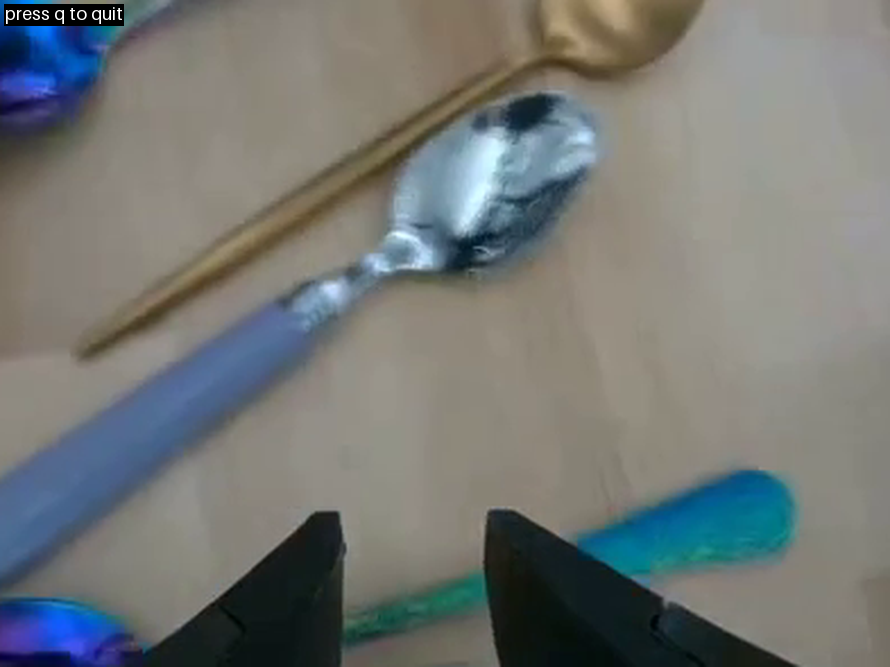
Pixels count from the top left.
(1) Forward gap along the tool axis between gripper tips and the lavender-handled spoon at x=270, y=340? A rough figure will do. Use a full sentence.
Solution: For the fingertips to be even with the lavender-handled spoon at x=270, y=340, the arm must advance 6 cm.
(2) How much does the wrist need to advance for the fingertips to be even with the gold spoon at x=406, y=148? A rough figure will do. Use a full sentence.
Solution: The fingertips would come level with the gold spoon at x=406, y=148 after a forward move of 10 cm.
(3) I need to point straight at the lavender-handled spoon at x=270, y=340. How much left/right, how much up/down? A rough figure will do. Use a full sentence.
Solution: You point straight at the lavender-handled spoon at x=270, y=340 after moving 3 cm to the left and 1 cm up.
